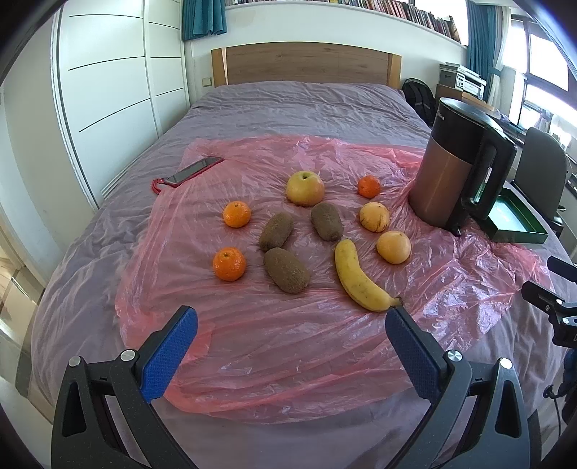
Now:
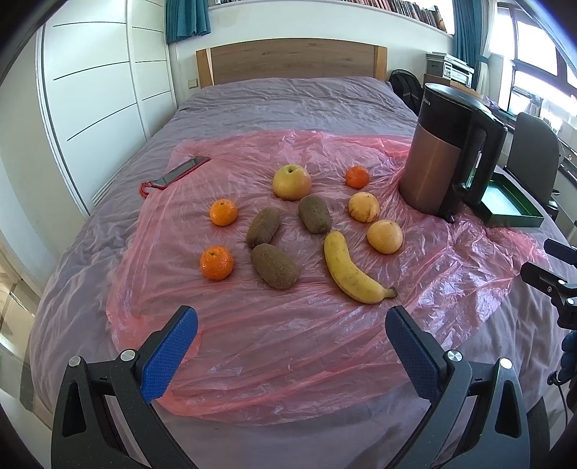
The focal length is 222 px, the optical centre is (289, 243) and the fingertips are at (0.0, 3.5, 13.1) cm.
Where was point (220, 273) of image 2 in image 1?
[232, 274]
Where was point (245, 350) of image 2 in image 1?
[256, 351]
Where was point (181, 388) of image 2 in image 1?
[190, 386]
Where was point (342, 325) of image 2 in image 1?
[349, 331]
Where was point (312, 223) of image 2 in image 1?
[325, 230]
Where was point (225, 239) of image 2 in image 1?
[238, 241]
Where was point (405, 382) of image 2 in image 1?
[407, 388]
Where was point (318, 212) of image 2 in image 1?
[331, 220]
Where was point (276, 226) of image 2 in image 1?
[289, 231]
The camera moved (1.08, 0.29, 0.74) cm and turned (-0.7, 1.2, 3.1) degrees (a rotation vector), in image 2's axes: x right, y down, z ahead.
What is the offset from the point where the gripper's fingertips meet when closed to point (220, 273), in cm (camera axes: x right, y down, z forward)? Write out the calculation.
Same point in image 1: (232, 274)
Lens distortion: small
Corrected for the turn = (232, 274) rotated by (0.7, -1.2, -3.1) degrees = (229, 275)
Shift in x = 229 - 220 = 9 px, too small to triangulate
Estimated depth ~ 26.9 cm
Right of the camera ~ -8.7 cm
Down from the camera ~ 3.7 cm
Offset = (right, down, depth) - fingertips = (-8.7, 3.7, 26.9) - (0.0, 3.5, 13.1) = (-8.7, 0.2, 13.8) cm
Between the fingers? no
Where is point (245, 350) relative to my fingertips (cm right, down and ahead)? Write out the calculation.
Same point in image 1: (256, 351)
Lens distortion: too large to triangulate
Estimated depth ~ 19.7 cm
Right of the camera ~ -4.3 cm
Down from the camera ~ 10.4 cm
Offset = (right, down, depth) - fingertips = (-4.3, 10.4, 19.7) - (0.0, 3.5, 13.1) = (-4.3, 6.9, 6.6) cm
Between the fingers? no
